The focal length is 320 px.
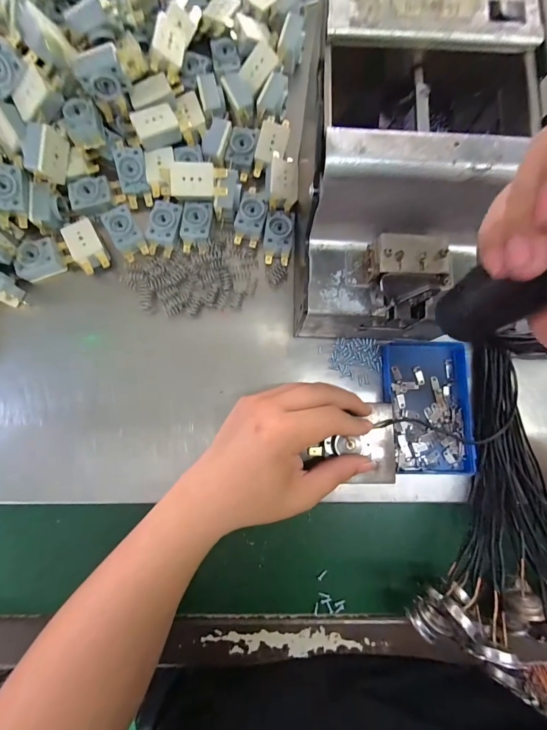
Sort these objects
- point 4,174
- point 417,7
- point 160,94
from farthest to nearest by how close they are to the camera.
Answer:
1. point 160,94
2. point 4,174
3. point 417,7

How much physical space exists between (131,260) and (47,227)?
3.13 inches

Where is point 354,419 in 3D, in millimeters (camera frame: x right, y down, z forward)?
(59, 40, 233)

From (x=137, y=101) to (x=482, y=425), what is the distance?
1.402 feet

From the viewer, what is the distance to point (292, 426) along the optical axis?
0.208 m

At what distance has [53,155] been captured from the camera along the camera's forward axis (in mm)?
277

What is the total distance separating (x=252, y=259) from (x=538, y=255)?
0.236 meters

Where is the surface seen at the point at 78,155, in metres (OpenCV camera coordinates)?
(-0.182, -0.195, 0.299)

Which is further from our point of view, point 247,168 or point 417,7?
point 247,168

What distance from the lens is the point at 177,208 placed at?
29.4 cm

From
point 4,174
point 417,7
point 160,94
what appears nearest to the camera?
point 417,7

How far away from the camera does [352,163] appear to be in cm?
16.5

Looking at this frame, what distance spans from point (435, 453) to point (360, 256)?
0.599 feet

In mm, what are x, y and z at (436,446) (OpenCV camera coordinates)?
(144, 72, 282)

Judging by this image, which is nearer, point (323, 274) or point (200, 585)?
point (323, 274)

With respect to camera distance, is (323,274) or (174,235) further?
(174,235)

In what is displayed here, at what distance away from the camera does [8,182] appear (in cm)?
27.1

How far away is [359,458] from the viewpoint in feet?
0.792

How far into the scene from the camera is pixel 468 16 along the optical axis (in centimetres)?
17.6

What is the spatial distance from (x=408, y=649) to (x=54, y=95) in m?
0.560

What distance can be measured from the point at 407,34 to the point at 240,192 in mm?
161

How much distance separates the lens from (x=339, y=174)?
167 millimetres

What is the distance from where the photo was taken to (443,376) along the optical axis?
0.291 metres
